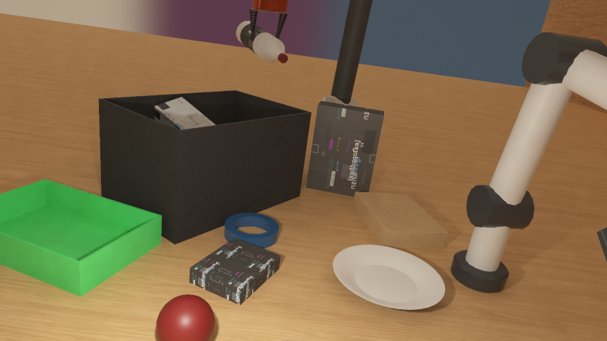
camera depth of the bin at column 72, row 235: 77.3 cm
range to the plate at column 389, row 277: 78.1 cm
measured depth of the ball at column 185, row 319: 51.9 cm
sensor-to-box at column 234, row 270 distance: 69.1 cm
